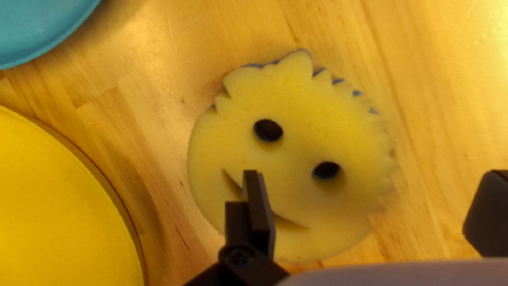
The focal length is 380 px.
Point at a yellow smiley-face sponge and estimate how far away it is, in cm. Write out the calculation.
Pixel: (299, 156)
Edge pixels: (210, 107), (374, 212)
Apparent span = √((374 − 210)² + (212 − 107)²) = 195 px
Real span ≈ 9.5 cm
Distance = focal length × real span / apparent span = 380 × 9.5 / 195 = 18.5 cm
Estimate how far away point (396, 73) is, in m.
0.19
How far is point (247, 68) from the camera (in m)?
0.17
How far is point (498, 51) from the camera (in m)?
0.18
